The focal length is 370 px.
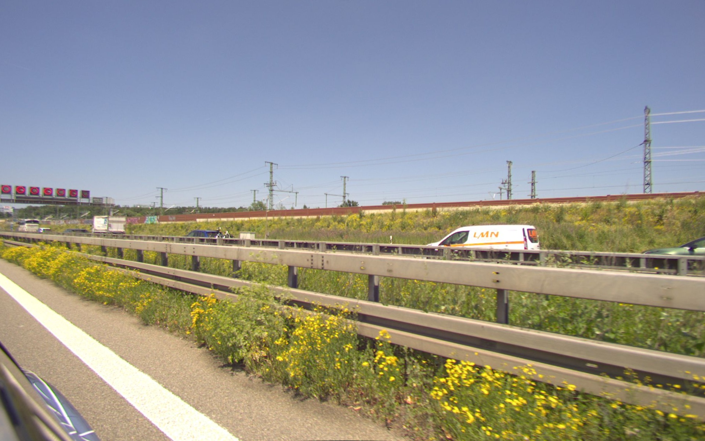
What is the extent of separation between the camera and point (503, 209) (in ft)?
106

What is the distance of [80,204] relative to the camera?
71035 millimetres

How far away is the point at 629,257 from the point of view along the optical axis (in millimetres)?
4216

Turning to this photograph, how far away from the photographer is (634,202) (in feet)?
84.4

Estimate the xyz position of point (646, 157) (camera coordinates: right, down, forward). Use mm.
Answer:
(29253, -5874, 35858)

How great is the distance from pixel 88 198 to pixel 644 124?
286ft

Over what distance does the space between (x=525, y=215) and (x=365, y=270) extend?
65.9 feet

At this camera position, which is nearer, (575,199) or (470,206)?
(575,199)

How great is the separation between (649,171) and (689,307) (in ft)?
144

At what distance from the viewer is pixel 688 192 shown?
24934mm

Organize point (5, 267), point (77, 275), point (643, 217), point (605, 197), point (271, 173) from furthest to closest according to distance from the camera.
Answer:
point (271, 173), point (605, 197), point (643, 217), point (5, 267), point (77, 275)

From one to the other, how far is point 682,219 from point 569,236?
644 inches

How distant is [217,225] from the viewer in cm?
6498

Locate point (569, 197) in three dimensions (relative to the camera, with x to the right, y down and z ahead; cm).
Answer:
(1808, -169, 2977)

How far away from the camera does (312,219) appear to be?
50.9 m

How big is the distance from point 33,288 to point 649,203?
32.7 metres

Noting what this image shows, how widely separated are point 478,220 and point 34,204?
76.2 meters

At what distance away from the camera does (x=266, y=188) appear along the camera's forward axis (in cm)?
7663

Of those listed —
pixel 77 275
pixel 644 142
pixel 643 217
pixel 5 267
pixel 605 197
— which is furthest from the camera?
pixel 644 142

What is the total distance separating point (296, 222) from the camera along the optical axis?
49355 mm

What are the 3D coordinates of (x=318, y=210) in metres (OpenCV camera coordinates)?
(-3.89, -1.14, 50.18)

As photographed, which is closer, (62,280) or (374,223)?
(62,280)
